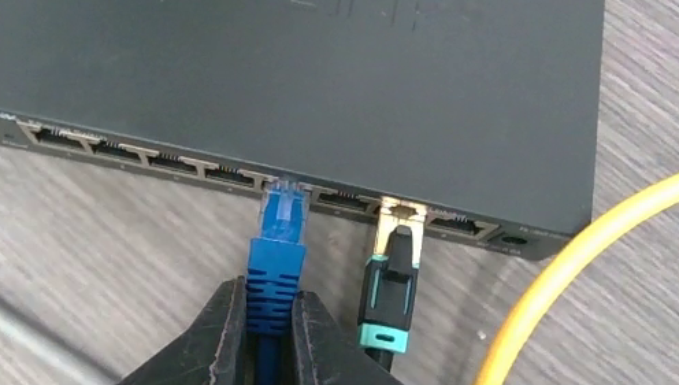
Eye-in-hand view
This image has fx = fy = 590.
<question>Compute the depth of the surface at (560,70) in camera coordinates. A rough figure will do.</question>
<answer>6 inches.</answer>
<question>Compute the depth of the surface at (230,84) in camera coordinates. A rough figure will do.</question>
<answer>6 inches.</answer>
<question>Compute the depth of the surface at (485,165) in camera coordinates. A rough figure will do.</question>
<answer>6 inches.</answer>
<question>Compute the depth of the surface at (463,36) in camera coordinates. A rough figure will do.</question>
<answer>6 inches.</answer>
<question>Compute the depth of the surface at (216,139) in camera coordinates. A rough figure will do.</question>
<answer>5 inches.</answer>
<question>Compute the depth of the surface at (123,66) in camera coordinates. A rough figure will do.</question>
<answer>5 inches.</answer>
